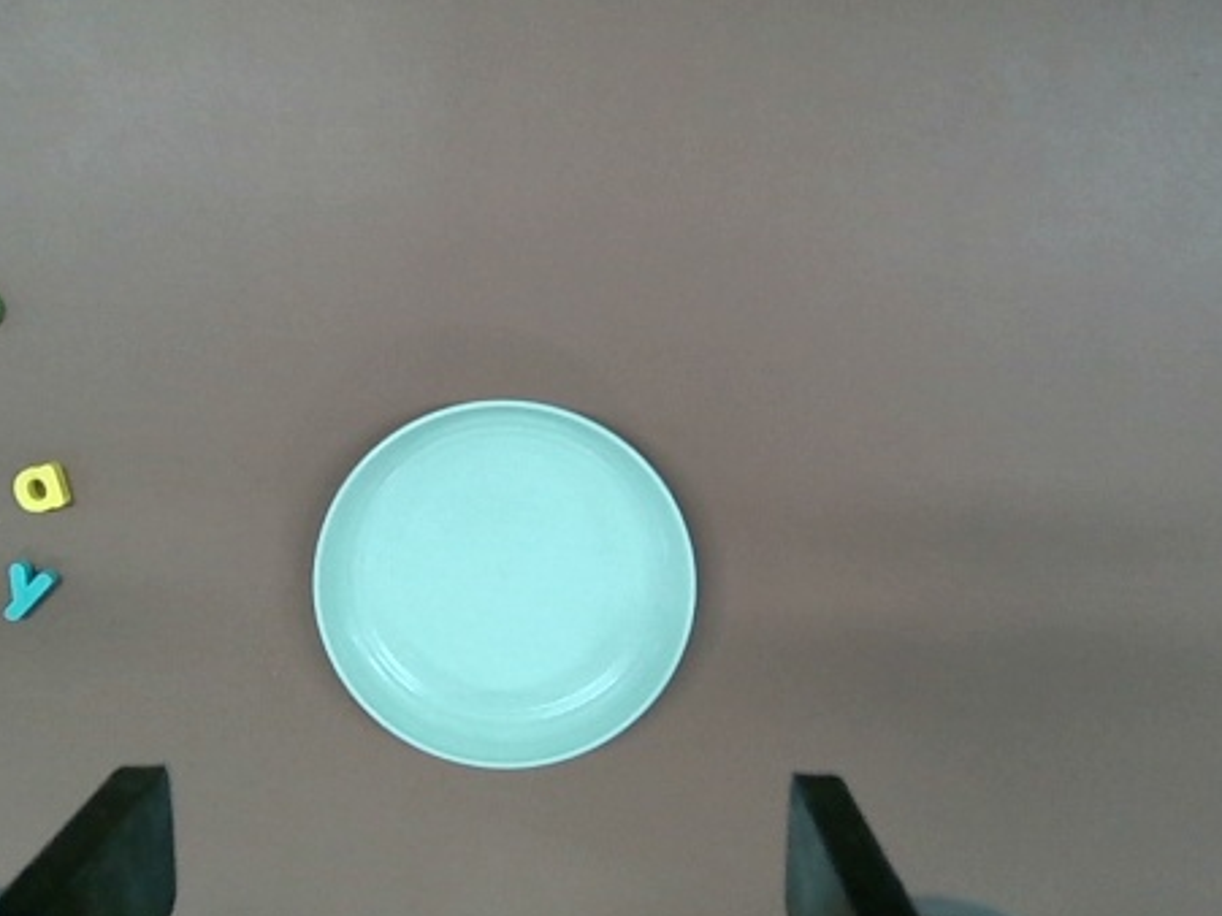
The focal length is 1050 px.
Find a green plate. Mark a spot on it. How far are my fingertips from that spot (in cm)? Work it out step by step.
Where the fingertips would meet: at (490, 798), depth ~ 16.4 cm
Green plate: at (508, 567), depth ~ 56.3 cm
Forward = object depth - fingertip depth = 56.3 - 16.4 = 39.9 cm
Right of the fingertips ~ -1.7 cm
Down from the fingertips ~ 2.1 cm
Total distance = sqrt(forward**2 + right**2 + down**2) = sqrt(39.9**2 + (-1.7)**2 + 2.1**2) = 40.0 cm
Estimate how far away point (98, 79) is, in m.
0.530
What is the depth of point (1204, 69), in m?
0.521
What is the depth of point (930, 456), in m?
0.553
